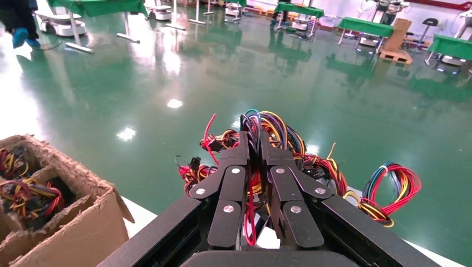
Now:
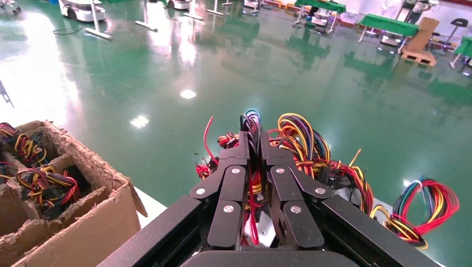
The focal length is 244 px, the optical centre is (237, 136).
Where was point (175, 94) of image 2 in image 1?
[161, 104]
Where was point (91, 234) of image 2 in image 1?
[76, 241]
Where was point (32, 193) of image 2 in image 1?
[14, 205]
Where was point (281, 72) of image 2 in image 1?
[265, 76]
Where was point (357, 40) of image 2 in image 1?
[336, 42]
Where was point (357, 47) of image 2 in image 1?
[337, 49]
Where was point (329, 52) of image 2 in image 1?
[311, 55]
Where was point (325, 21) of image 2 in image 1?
[305, 26]
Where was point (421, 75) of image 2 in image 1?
[399, 73]
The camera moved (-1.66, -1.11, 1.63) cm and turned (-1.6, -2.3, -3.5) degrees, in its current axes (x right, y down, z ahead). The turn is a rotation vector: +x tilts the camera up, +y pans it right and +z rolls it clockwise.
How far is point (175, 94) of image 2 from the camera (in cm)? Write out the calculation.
In image 1: (161, 104)
Lens distortion: small
Corrected for the turn = (161, 104) rotated by (1.6, 2.3, 3.5) degrees = (174, 93)
Shift in x = 174 − 175 = -1 px, too small to triangulate
Depth ≈ 198.5 cm
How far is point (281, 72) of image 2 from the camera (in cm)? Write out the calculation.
In image 1: (265, 76)
Lens distortion: small
Corrected for the turn = (265, 76) rotated by (1.6, 2.3, 3.5) degrees = (279, 71)
Shift in x = 279 − 281 = -2 px, too small to triangulate
Depth ≈ 255.8 cm
